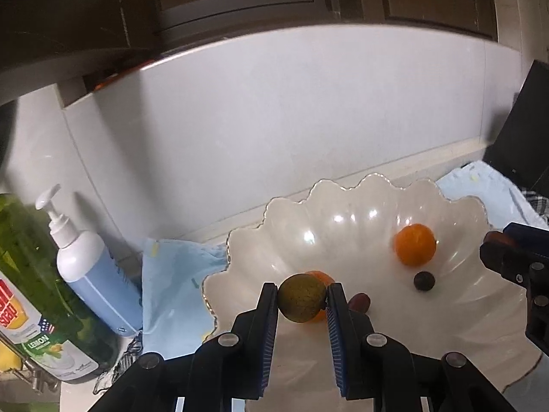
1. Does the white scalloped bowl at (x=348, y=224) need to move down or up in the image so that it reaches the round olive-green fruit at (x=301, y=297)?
down
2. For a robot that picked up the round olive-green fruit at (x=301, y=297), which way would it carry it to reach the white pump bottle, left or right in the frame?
left
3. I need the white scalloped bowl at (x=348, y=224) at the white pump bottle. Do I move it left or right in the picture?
left
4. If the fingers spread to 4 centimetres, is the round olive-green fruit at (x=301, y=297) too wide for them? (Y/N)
N
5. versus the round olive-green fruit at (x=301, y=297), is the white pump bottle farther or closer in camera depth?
farther
